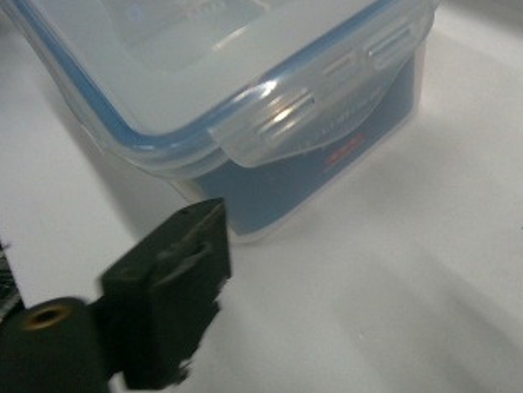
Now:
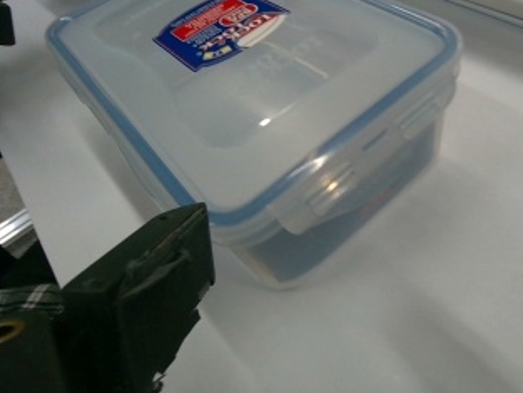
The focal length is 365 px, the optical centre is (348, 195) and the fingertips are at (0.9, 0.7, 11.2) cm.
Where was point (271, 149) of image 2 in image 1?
[218, 72]
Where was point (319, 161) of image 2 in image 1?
[272, 83]
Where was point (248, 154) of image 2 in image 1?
[190, 78]
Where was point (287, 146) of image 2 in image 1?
[236, 69]
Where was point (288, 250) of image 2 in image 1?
[241, 192]
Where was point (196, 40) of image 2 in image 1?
out of view
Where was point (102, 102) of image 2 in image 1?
[37, 27]
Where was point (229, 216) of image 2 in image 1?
[163, 139]
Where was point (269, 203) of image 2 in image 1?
[210, 126]
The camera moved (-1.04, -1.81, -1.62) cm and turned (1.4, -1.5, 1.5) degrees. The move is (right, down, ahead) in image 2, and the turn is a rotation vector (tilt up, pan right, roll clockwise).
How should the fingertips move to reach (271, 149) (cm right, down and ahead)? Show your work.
In image 1: (218, 72)
Lens distortion: small
Corrected for the turn = (218, 72) rotated by (-1.4, 1.5, -1.5) degrees = (227, 86)
Parallax in y = 86 - 149 = -63 px
Pixels from centre = 86 - 195 = -109 px
Depth = (focal length × move down - pixels from centre × move ahead) / parallax = (365 × (-1.81) - (-109) × (-1.62)) / (-63) = (-660.65 - 176.58) / (-63) = -837.23 / (-63) = 13.3 cm
Right of the camera = (x - centre x) × depth / focal length = (271 - 348) × 13.3 / 365 = -2.8 cm
Down from the camera = (y - centre y) × depth / focal length = (149 - 195) × 13.3 / 365 = -1.7 cm
Offset = (right, down, depth) - fingertips = (-2.8, -1.7, 13.3) - (0.9, 0.7, 11.2) = (-3.7, -2.4, 2.1) cm
If I closed now, would that point be between the fingertips? no
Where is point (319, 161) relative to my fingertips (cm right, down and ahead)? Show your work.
In image 1: (272, 83)
Lens distortion: small
Corrected for the turn = (272, 83) rotated by (-1.4, 1.5, -1.5) degrees = (280, 95)
Parallax in y = 95 - 161 = -66 px
Pixels from centre = 95 - 195 = -100 px
Depth = (focal length × move down - pixels from centre × move ahead) / parallax = (365 × (-1.81) - (-100) × (-1.62)) / (-66) = (-660.65 - 162) / (-66) = -822.65 / (-66) = 12.5 cm
Right of the camera = (x - centre x) × depth / focal length = (319 - 348) × 12.5 / 365 = -1.0 cm
Down from the camera = (y - centre y) × depth / focal length = (161 - 195) × 12.5 / 365 = -1.2 cm
Offset = (right, down, depth) - fingertips = (-1.0, -1.2, 12.5) - (0.9, 0.7, 11.2) = (-1.9, -1.9, 1.3) cm
If I closed now, would that point be between the fingertips? no
